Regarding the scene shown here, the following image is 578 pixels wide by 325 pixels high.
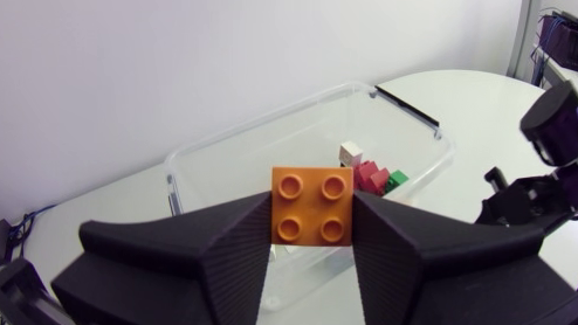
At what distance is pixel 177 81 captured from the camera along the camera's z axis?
18.57 inches

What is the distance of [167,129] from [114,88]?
0.149m

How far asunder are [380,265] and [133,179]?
0.596 m

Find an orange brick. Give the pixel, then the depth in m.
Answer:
(312, 207), 0.099 m

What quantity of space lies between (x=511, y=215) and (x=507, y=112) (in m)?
0.501

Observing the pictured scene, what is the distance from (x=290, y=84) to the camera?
0.589m

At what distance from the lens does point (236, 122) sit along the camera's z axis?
1.935 ft

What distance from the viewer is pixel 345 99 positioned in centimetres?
35.9

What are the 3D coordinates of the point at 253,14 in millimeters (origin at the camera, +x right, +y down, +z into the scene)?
(-74, -281, 450)

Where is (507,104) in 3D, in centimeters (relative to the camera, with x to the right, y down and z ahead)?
(60.3, -13.9, 53.9)

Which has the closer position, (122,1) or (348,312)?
(348,312)

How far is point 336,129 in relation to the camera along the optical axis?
37.8 centimetres

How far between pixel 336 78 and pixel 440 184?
36.6 centimetres

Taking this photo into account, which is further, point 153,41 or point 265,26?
point 265,26

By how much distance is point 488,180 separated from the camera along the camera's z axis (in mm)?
249

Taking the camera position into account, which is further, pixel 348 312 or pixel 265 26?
pixel 265 26

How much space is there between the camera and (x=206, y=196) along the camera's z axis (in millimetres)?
330

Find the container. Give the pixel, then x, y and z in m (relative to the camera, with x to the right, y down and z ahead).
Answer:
[228,138], at (-0.072, -0.027, 0.308)

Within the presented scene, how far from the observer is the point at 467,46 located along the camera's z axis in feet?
2.547
